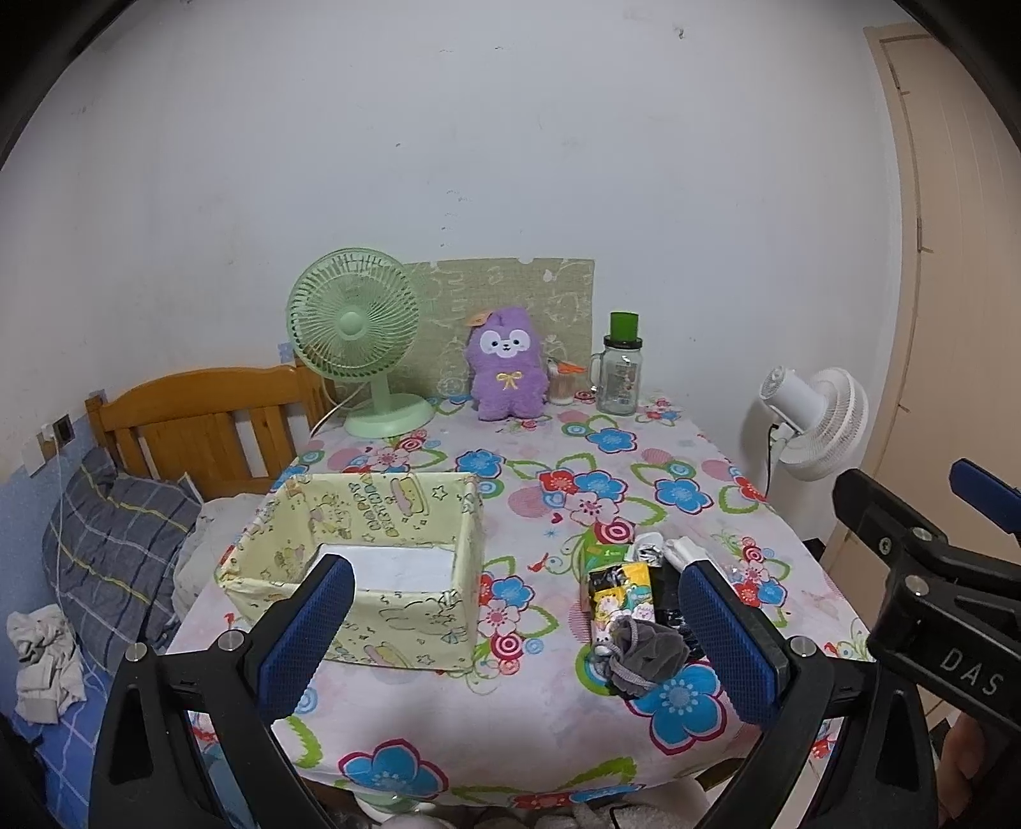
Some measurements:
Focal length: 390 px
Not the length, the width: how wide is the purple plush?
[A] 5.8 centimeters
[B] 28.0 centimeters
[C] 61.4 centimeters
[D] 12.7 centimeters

D

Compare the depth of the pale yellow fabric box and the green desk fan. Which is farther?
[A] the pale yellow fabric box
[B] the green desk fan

B

